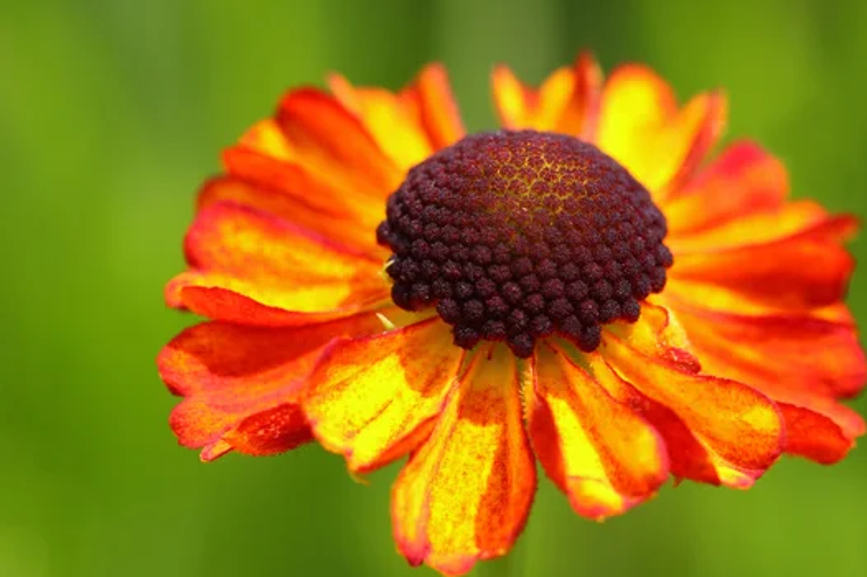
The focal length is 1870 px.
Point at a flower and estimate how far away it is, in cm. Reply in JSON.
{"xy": [515, 302], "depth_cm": 13.3}
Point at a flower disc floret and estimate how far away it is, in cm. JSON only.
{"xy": [523, 239], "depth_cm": 13.4}
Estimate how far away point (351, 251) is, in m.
0.148
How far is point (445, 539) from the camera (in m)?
0.124
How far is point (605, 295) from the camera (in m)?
0.135
